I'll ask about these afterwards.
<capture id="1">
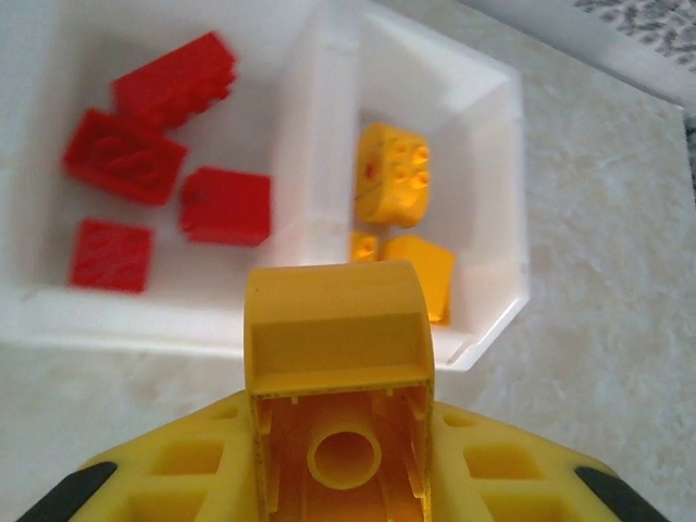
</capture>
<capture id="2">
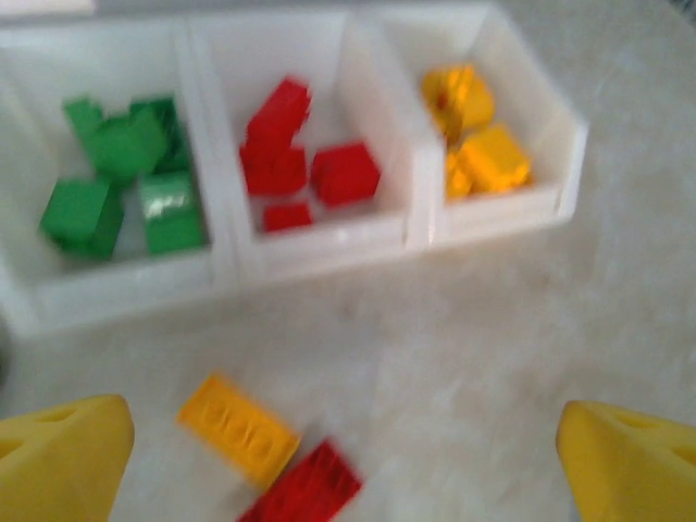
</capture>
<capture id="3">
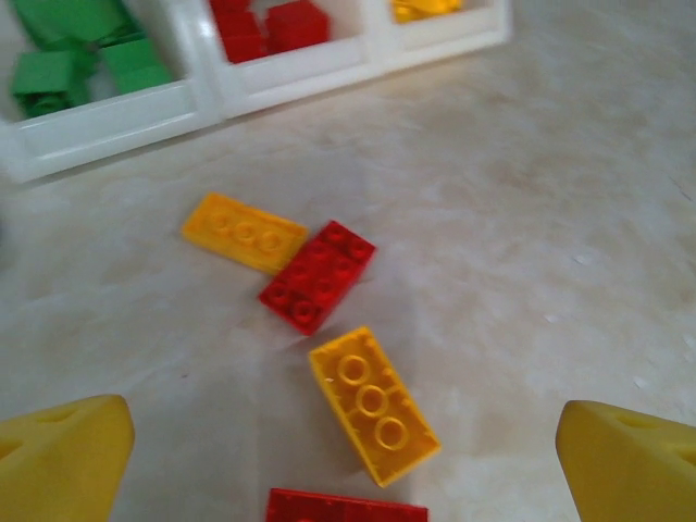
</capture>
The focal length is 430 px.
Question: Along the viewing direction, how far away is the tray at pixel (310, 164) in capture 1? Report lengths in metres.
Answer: 0.185 m

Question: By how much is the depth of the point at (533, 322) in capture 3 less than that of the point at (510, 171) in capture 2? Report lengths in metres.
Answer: 0.048 m

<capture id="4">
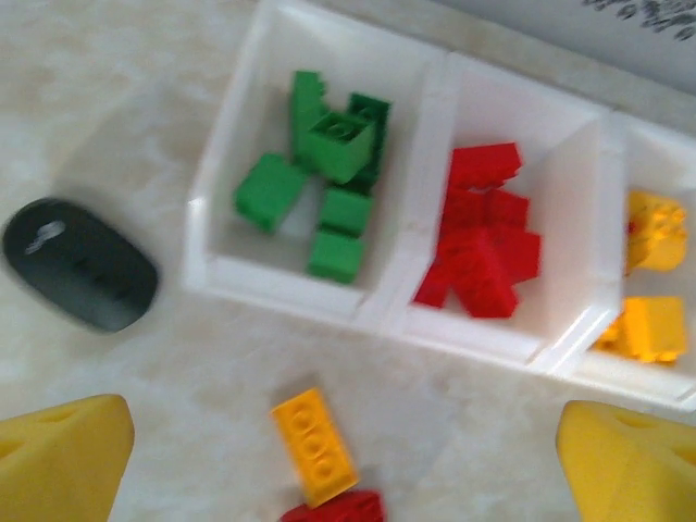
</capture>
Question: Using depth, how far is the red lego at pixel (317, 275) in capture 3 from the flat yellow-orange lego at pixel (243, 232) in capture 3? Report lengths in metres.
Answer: 0.054 m

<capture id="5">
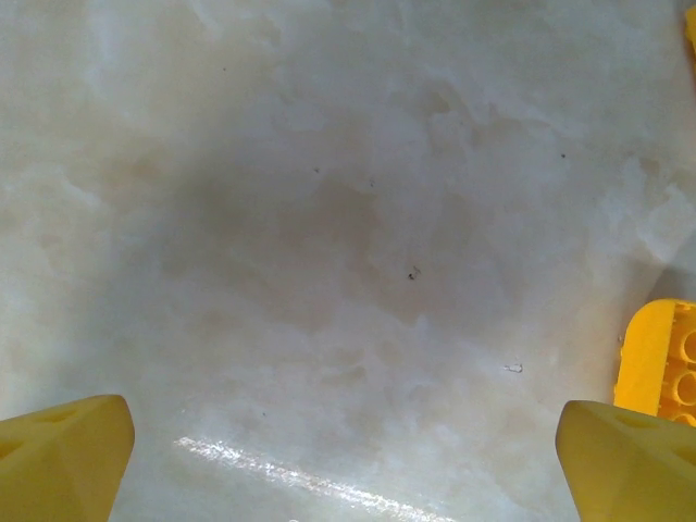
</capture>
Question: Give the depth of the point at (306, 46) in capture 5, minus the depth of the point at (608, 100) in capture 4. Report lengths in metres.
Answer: -0.238 m

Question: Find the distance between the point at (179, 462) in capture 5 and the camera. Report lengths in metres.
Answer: 0.154 m

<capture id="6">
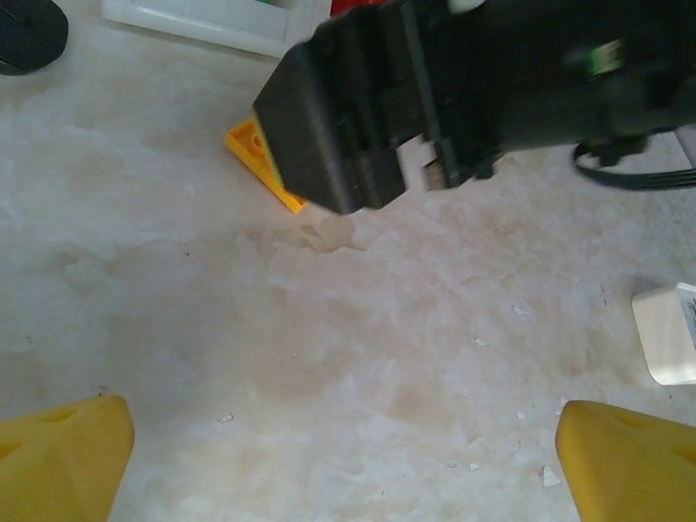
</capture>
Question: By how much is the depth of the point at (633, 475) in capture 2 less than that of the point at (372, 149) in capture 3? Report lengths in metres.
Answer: 0.229 m

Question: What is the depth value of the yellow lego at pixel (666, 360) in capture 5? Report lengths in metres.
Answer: 0.157 m

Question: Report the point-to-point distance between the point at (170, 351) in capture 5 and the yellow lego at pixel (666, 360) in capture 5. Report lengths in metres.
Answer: 0.182 m

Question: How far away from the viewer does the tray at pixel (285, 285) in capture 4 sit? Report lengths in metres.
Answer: 0.254 m

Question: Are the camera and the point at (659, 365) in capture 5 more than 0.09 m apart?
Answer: yes

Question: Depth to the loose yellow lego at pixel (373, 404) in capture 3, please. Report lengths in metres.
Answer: 0.192 m

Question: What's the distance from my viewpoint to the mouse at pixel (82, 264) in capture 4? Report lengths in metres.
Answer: 0.246 m

